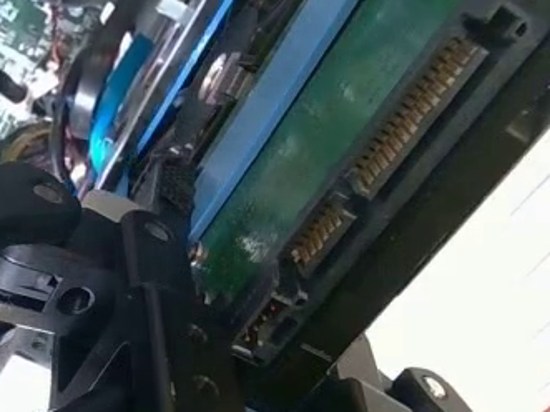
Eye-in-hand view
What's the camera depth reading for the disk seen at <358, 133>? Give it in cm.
The camera is 10.5 centimetres from the disk seen at <358, 133>.

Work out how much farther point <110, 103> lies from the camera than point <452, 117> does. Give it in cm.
12.6 centimetres, approximately.

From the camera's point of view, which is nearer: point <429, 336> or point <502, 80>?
Point <502, 80>, by the look of it.

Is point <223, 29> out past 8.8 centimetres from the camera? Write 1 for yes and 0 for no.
1

